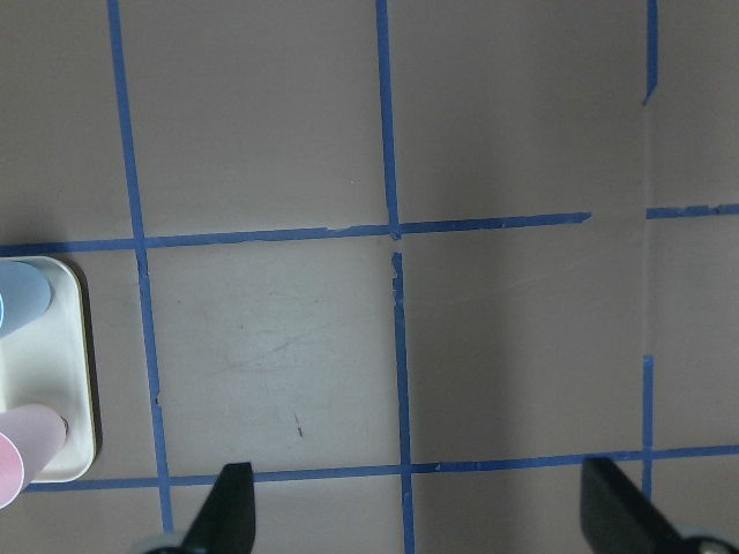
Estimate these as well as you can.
If the end effector travels 10 centimetres straight along where it's pointed, does it stop short of the cup at [24, 285]? (yes/no)
Answer:
yes
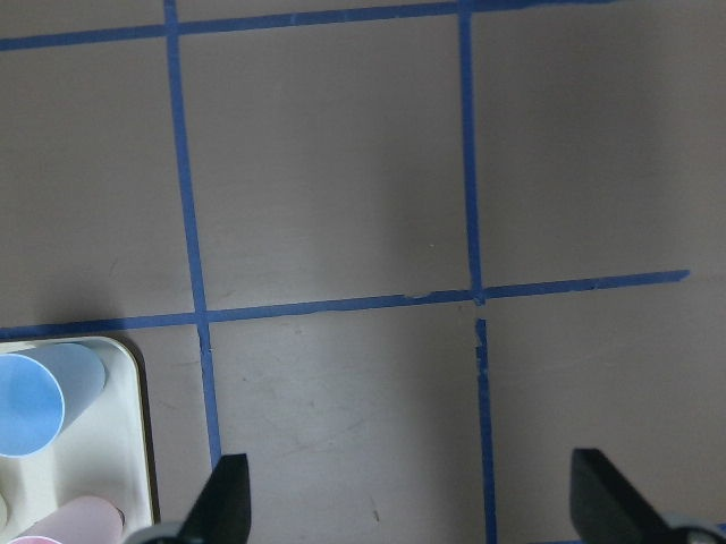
If the end effector travels 20 centimetres straight along where it's pointed, does it stop short of the tray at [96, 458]? (yes/no)
Answer:
yes
